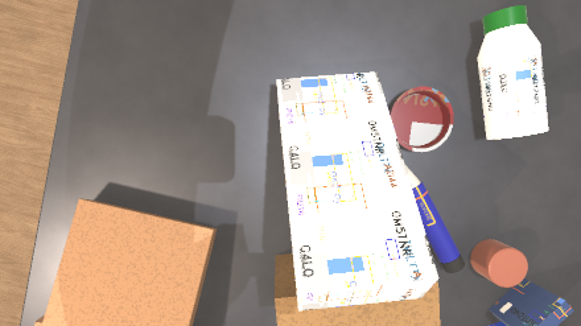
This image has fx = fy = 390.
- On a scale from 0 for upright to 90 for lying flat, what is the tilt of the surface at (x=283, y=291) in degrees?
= 1
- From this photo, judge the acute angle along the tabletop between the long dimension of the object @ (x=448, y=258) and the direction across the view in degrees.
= 60
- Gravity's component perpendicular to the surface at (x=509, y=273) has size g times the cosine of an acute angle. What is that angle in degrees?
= 0
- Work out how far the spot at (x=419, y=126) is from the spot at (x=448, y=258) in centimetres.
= 11.3
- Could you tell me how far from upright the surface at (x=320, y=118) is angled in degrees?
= 51
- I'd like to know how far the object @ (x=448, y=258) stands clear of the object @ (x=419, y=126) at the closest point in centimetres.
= 0.8
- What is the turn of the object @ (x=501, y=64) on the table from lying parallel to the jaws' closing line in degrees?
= 80
